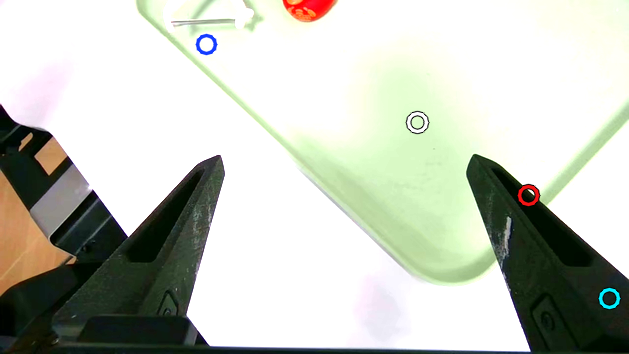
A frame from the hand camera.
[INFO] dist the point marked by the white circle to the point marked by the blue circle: 8 inches
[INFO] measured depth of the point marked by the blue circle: 11 inches
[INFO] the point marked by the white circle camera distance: 9 inches
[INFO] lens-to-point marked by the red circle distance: 3 inches
